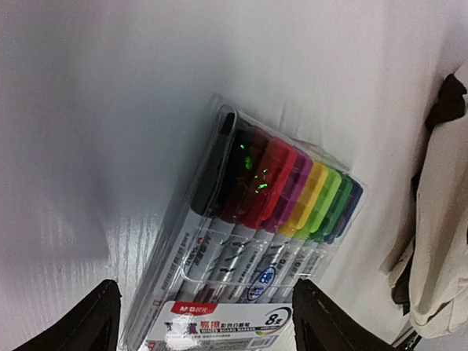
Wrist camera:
alignment move for the marker pack at x=271, y=233? Answer in centimetres. Use a full sentence.
The planar move that aligns the end effector with the marker pack at x=271, y=233 is 2.9 cm to the right and 0.2 cm up.

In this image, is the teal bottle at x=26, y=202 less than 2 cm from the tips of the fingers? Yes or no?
This image doesn't seem to have a teal bottle in it.

